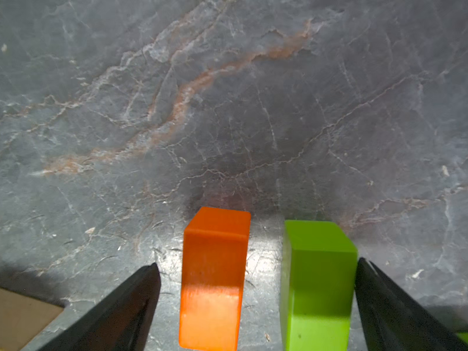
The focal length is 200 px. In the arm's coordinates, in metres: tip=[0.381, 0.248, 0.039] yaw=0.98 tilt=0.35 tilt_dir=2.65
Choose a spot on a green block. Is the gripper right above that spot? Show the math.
Green block: pixel (318, 273)
Going straight down, the gripper lands at: (261, 252)
Gap right in the image ≈ 0.024 m
Gap up in the image ≈ 0.010 m (as if seen from straight overhead; perspective puts the point's pixel below the landing spot)
Image right, in the arm's axes = (cos(yaw), sin(yaw)) = (cos(0.98), sin(0.98)) = (0.557, 0.830)
Image up, in the arm's axes = (-sin(yaw), cos(yaw)) = (-0.830, 0.557)
Move = gap right × image right + gap up × image up = 0.024 × (0.557, 0.830) + 0.010 × (-0.830, 0.557) = (0.005, 0.025) m
Goal = tip + move = (0.381, 0.248) + (0.005, 0.025) = (0.386, 0.273) m
Distance to move = √(0.005² + 0.025²) = 0.025 m
Lined up (within 0.02 m)? 0.025 ≥ 0.02, so no
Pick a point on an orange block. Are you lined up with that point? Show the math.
Orange block: pixel (214, 268)
Going straight down, the gripper lands at: (261, 252)
Gap right in the image ≈ -0.022 m
Gap up in the image ≈ 0.009 m (as if seen from straight overhead; perspective puts the point's pixel below the landing spot)
Image right, in the arm's axes = (cos(yaw), sin(yaw)) = (cos(0.98), sin(0.98)) = (0.557, 0.830)
Image up, in the arm's axes = (-sin(yaw), cos(yaw)) = (-0.830, 0.557)
Move = gap right × image right + gap up × image up = -0.022 × (0.557, 0.830) + 0.009 × (-0.830, 0.557) = (-0.020, -0.013) m
Goal = tip + move = (0.381, 0.248) + (-0.020, -0.013) = (0.361, 0.235) m
Distance to move = √((-0.020)² + (-0.013)²) = 0.024 m
Lined up (within 0.02 m)? 0.024 ≥ 0.02, so no
